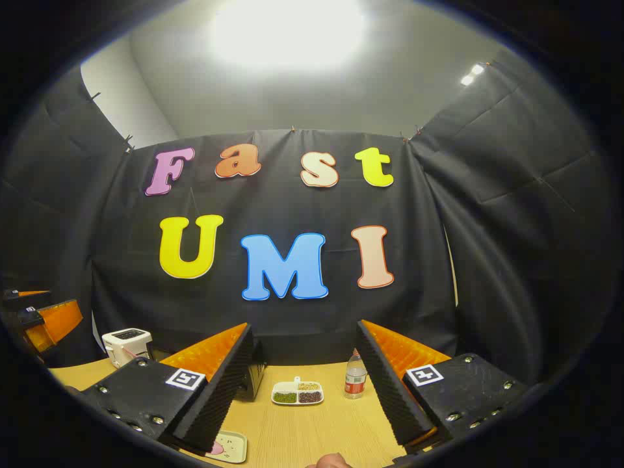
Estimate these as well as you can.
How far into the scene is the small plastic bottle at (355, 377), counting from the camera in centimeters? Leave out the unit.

43.3

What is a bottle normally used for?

It is normally used for holding liquids such as drinks.

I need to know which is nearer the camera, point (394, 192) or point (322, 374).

point (322, 374)

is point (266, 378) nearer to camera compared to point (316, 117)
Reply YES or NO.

YES

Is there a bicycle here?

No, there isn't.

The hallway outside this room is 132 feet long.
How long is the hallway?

132 feet

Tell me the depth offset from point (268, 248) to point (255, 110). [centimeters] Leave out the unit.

115.2

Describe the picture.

A wide-angle view shows two black and orange gripper jaws over a wooden table with a few items on it, in front of a black curtain with colorful letters spelling "Fast UMI".

